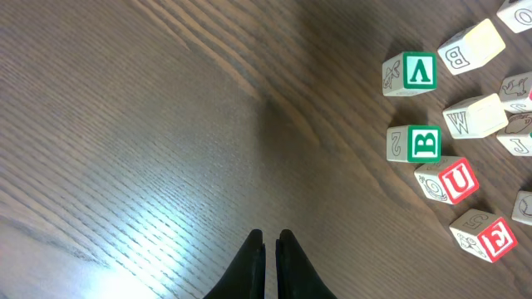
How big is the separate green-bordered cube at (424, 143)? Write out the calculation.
Real size ≈ 3.0 cm
Endpoints: (424, 125), (424, 162)
Size in the image = 162 - 125 = 37 px
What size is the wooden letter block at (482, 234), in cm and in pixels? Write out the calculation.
Real size ≈ 4.4 cm
Endpoints: (463, 249), (504, 219)
Size in the image = sqrt((504 - 463)^2 + (249 - 219)^2) = 51 px
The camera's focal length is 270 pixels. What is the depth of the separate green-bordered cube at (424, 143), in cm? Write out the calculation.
Distance from the camera = focal length * real size / size in the image = 270 * 3.0 / 37 = 21.9 cm
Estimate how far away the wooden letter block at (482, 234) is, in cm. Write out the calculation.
Distance from the camera = focal length * real size / size in the image = 270 * 4.4 / 51 = 23.3 cm
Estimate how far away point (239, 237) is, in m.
0.229
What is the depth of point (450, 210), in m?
0.256
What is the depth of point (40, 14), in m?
0.207
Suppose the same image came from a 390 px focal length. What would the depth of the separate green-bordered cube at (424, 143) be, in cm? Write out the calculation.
Distance from the camera = focal length * real size / size in the image = 390 * 3.0 / 37 = 31.6 cm
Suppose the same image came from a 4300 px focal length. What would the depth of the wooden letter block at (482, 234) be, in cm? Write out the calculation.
Distance from the camera = focal length * real size / size in the image = 4300 * 4.4 / 51 = 371.0 cm
